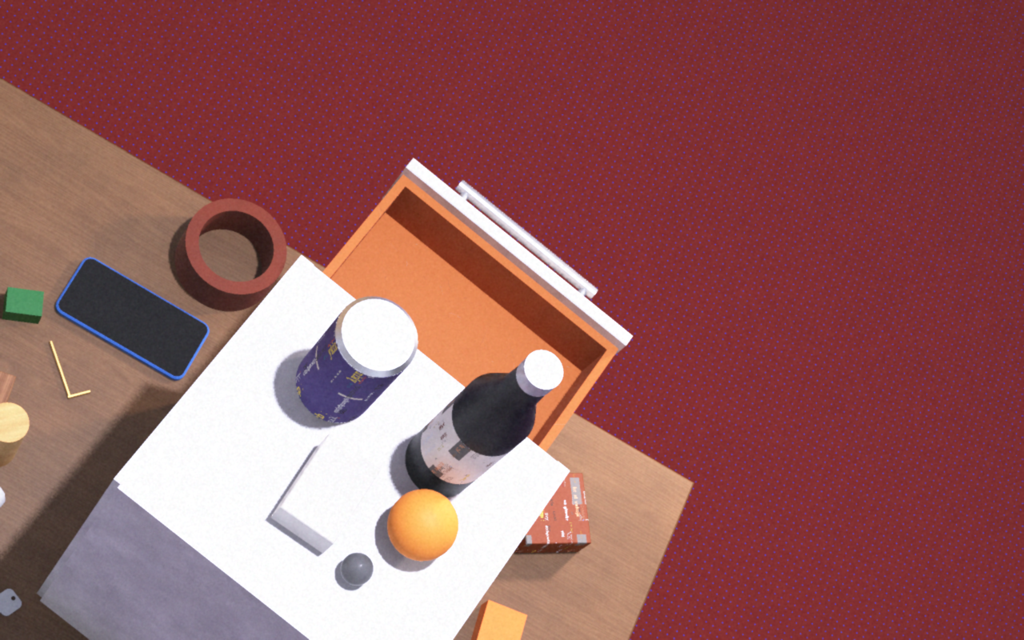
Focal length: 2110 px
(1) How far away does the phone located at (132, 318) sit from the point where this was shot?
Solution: In this image, the depth of the phone located at (132, 318) is roughly 2.07 m.
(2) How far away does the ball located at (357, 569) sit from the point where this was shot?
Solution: From where the picture was taken, the ball located at (357, 569) is about 1.64 m away.
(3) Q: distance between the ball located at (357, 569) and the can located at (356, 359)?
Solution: The distance separating the ball located at (357, 569) and the can located at (356, 359) is roughly 0.17 m.
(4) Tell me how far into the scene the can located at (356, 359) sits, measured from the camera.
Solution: Relative to the camera, the can located at (356, 359) sits at a depth of 1.60 m.
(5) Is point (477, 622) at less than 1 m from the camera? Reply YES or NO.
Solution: NO
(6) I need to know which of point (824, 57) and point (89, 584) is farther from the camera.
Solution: From the camera's viewpoint, the farther of point (824, 57) and point (89, 584) is point (824, 57).
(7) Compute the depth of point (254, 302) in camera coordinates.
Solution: The z-distance from the camera to point (254, 302) is 2.11 m.
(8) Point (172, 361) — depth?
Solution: Point (172, 361) is at a depth of 2.07 m.
